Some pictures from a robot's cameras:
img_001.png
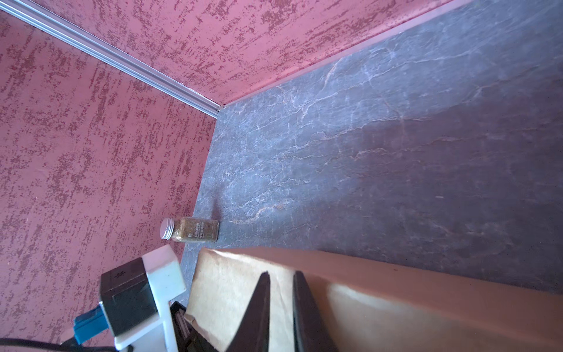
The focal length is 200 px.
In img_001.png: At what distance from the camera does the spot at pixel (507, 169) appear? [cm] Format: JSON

{"estimate_cm": 17.3}

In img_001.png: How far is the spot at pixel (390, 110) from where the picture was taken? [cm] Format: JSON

{"estimate_cm": 25.7}

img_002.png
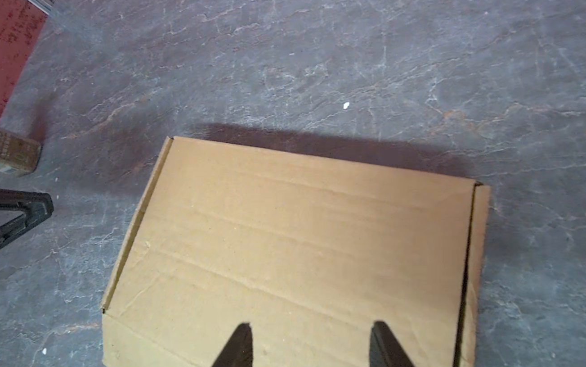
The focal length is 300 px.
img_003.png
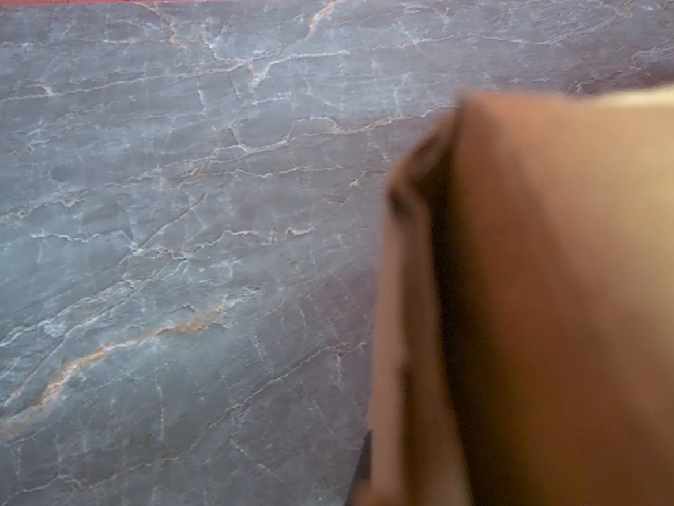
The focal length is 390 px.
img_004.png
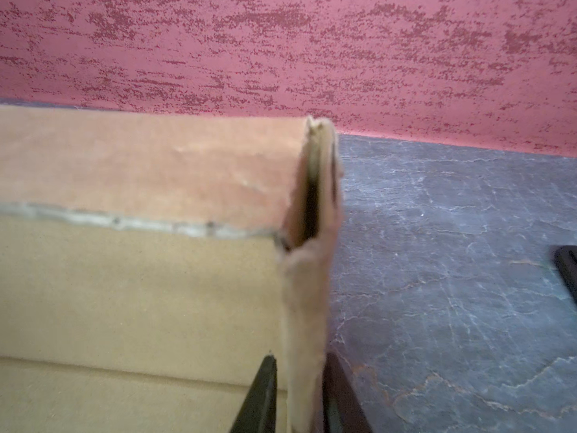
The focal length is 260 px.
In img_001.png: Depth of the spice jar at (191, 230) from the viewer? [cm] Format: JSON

{"estimate_cm": 43.2}

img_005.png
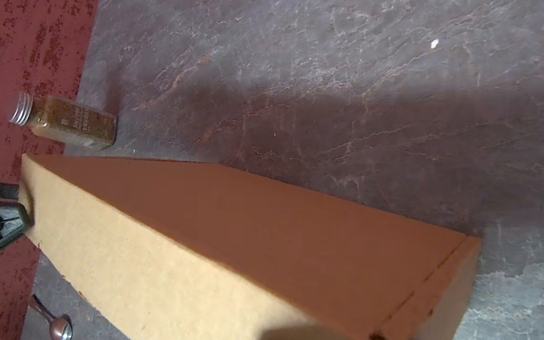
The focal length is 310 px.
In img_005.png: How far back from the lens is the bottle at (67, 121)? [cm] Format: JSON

{"estimate_cm": 50.3}

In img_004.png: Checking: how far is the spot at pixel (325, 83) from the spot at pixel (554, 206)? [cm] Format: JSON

{"estimate_cm": 30.2}

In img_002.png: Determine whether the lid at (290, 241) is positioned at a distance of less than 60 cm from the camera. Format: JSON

{"estimate": true}

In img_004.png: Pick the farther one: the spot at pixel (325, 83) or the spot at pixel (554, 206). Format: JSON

{"estimate": "spot at pixel (325, 83)"}

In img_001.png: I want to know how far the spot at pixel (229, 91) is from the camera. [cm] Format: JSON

{"estimate_cm": 59.3}

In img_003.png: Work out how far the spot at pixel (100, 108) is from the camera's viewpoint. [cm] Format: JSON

{"estimate_cm": 27.9}

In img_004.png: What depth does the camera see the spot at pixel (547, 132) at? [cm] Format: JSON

{"estimate_cm": 35.4}

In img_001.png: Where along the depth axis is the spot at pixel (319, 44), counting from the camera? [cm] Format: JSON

{"estimate_cm": 36.2}

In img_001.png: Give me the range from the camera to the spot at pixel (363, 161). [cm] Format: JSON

{"estimate_cm": 26.7}

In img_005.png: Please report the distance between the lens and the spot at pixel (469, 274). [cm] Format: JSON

{"estimate_cm": 16.9}

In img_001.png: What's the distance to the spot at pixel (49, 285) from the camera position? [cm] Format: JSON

{"estimate_cm": 44.6}

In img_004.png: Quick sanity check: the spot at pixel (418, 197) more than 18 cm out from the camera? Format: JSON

{"estimate": true}

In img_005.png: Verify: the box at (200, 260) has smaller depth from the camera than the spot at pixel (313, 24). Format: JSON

{"estimate": true}

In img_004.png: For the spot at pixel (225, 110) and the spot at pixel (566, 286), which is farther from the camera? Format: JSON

{"estimate": "spot at pixel (225, 110)"}

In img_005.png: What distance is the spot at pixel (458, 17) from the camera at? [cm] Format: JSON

{"estimate_cm": 23.5}

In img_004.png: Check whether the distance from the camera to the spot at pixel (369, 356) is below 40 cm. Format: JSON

{"estimate": true}

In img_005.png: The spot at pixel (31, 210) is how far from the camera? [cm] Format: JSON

{"estimate_cm": 24.2}

